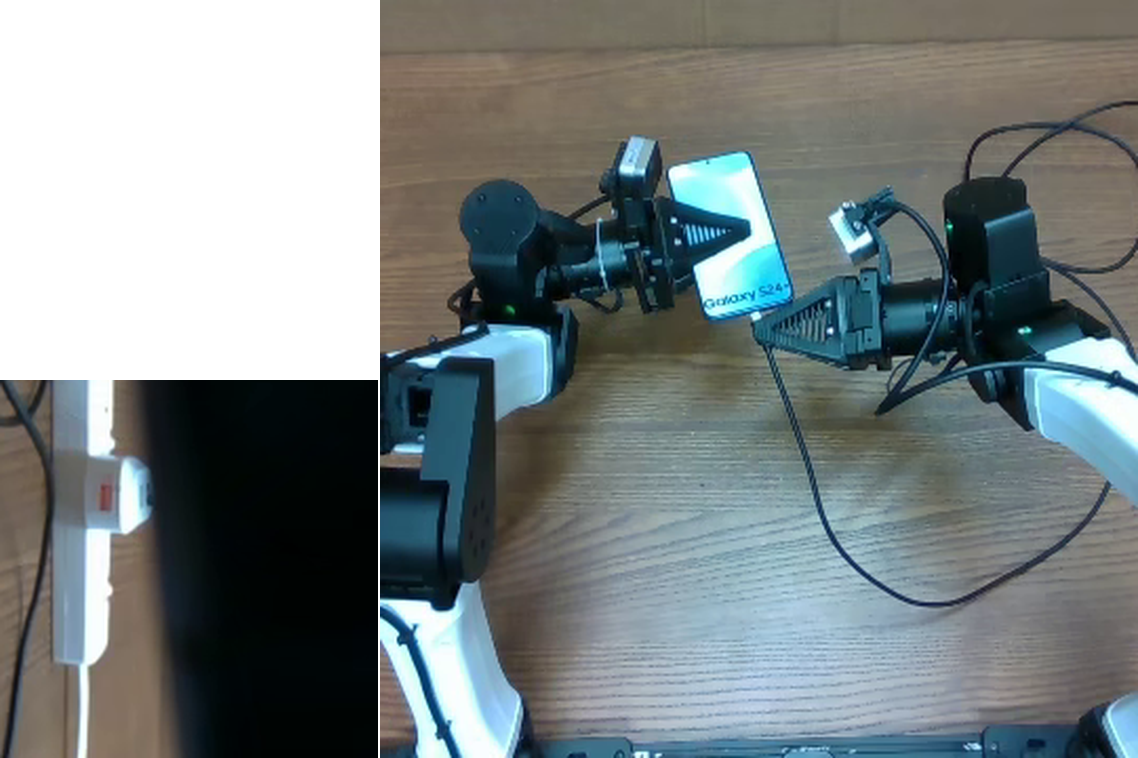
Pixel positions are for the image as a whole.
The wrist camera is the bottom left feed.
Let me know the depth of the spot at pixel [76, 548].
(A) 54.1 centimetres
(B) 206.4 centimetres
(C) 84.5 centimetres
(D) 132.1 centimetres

A

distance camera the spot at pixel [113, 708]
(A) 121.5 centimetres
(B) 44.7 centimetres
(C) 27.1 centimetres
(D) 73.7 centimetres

D

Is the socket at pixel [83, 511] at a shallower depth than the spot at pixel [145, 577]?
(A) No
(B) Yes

B

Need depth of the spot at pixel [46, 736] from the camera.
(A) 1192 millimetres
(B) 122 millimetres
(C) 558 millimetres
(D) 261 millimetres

C

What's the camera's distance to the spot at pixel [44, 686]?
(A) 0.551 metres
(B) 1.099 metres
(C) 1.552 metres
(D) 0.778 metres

A

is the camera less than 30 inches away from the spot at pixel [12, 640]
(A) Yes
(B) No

A

